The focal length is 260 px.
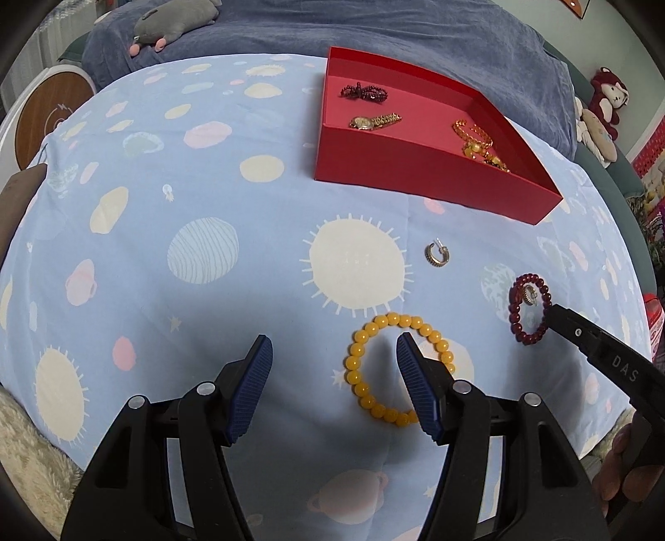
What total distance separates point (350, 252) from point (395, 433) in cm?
10.8

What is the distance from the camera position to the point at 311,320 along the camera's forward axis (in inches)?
5.27

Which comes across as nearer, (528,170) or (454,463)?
(454,463)

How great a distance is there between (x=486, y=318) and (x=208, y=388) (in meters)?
0.17

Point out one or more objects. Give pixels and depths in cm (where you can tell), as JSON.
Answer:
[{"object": "blue blanket", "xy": [332, 29]}, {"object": "gold watch", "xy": [374, 122], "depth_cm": 22.8}, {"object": "red box", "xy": [423, 170], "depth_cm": 16.7}, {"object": "yellow bead bracelet", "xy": [366, 354]}, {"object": "dark red bead bracelet", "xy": [530, 308]}, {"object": "grey plush toy", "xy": [174, 21]}]

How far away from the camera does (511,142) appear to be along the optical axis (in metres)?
0.23

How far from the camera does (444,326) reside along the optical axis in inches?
5.67

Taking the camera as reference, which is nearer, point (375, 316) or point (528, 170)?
point (375, 316)

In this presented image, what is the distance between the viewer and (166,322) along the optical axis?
0.12 m

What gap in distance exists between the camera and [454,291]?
6.18 inches

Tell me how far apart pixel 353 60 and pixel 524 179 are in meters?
0.27

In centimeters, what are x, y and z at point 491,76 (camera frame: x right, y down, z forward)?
(70.0, -85.9, 72.2)

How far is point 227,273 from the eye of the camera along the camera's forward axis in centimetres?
13.8

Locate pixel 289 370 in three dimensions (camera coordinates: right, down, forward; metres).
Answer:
(-0.022, 0.049, 0.119)

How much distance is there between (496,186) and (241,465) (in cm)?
25.5

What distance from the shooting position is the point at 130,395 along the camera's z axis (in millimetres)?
94

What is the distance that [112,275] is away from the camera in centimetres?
12.1

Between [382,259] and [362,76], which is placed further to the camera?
[362,76]
